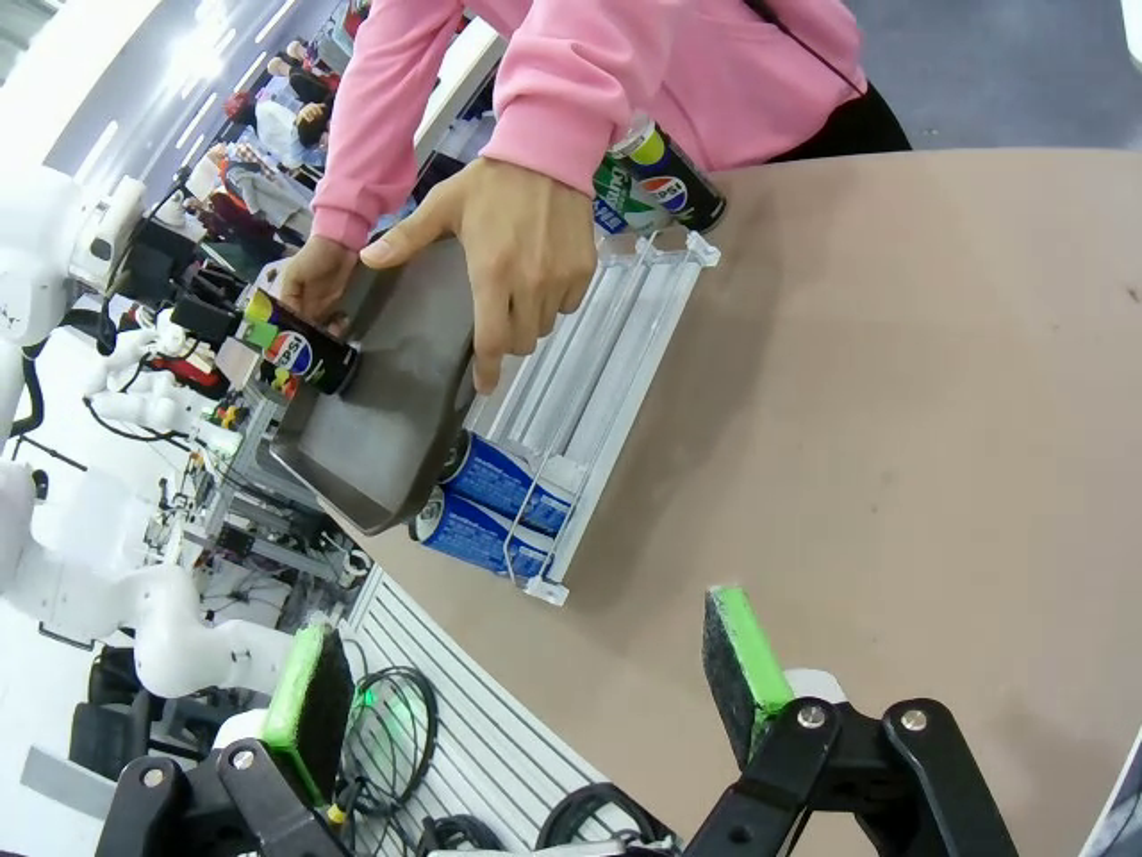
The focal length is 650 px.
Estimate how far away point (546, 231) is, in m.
0.419
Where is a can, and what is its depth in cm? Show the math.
Location: (486, 474)
Edge pixels: (495, 511), (520, 460)
Size in pixels = sqrt((520 - 495)^2 + (511 - 460)^2) = 57 px
Real size ≈ 4.9 cm
Depth = focal length * real size / size in pixels = 650 * 4.9 / 57 = 55.9 cm
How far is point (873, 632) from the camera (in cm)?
37.2
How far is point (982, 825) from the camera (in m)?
0.069
